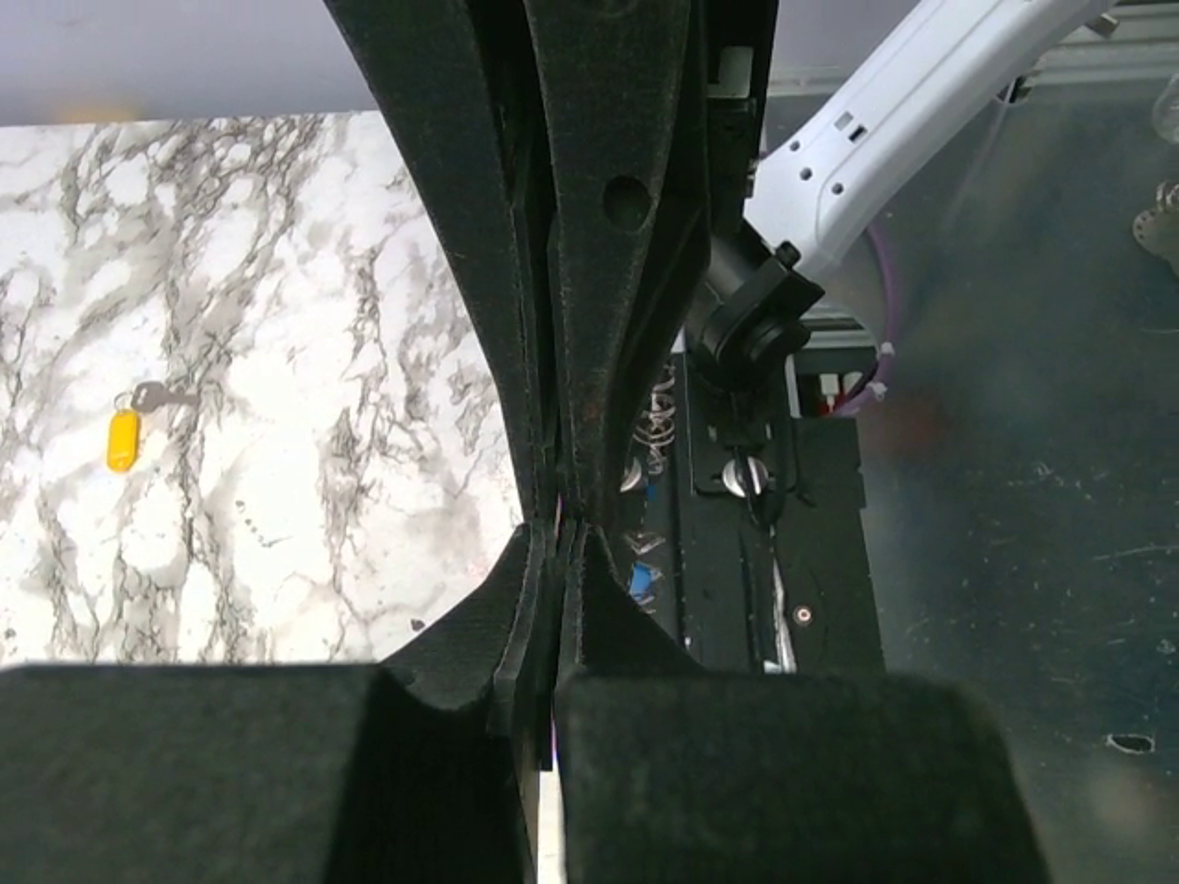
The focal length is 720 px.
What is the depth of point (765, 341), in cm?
39.6
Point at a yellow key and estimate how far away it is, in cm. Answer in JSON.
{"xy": [124, 424], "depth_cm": 53.1}
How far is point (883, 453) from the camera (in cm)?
49.5
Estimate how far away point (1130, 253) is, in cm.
54.7
